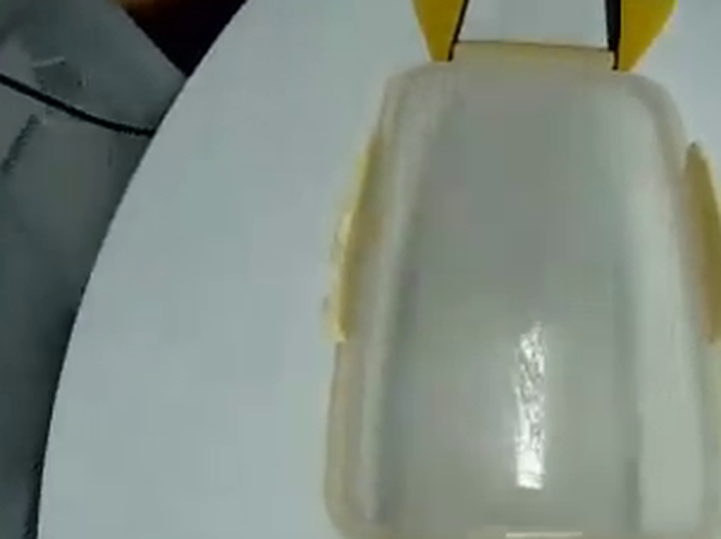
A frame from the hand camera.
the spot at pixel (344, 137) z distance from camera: 303 mm
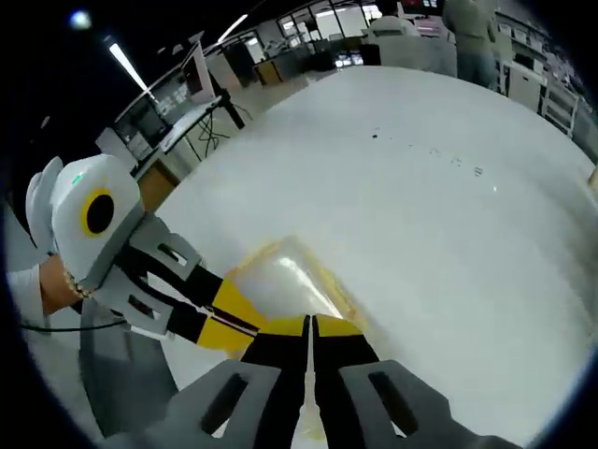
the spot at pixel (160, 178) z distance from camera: 1399 mm
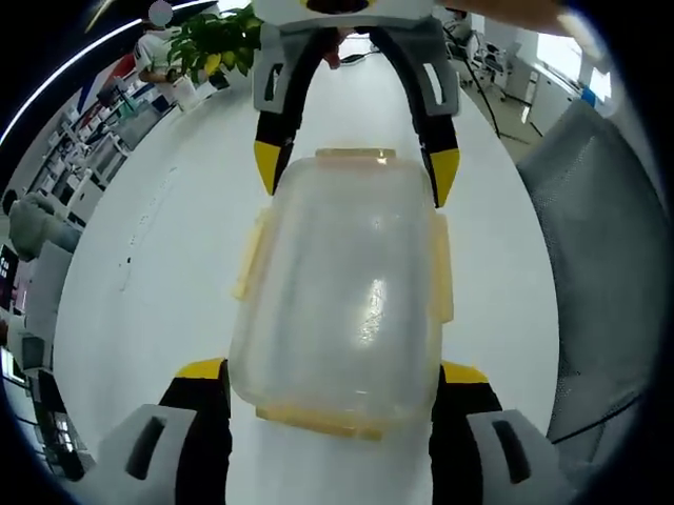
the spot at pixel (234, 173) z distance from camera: 283 mm
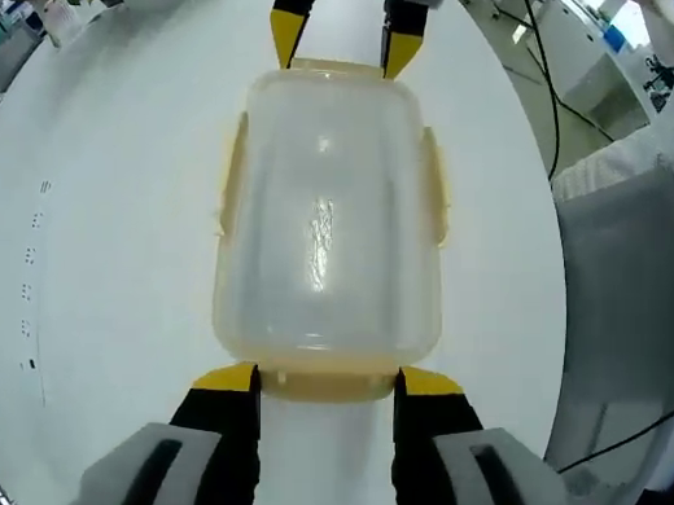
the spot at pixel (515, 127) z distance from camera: 255 mm
